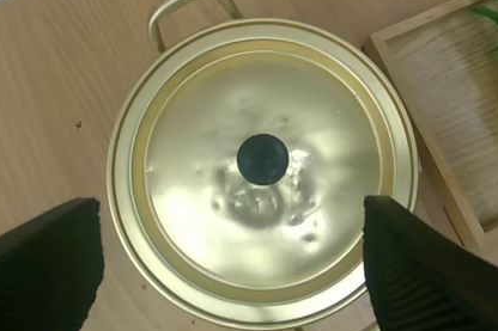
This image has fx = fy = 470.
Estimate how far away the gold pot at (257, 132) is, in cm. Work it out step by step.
True span ~ 17.0 cm
Opposite edges: (210, 321), (324, 32)
Span in the image = sqrt((324 - 210)**2 + (321 - 32)**2) = 311 px
Depth = focal length * true span / span in the image = 470 * 17.0 / 311 = 25.7 cm
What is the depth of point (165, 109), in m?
0.265
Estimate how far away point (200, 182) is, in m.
0.255
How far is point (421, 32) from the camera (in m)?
0.348
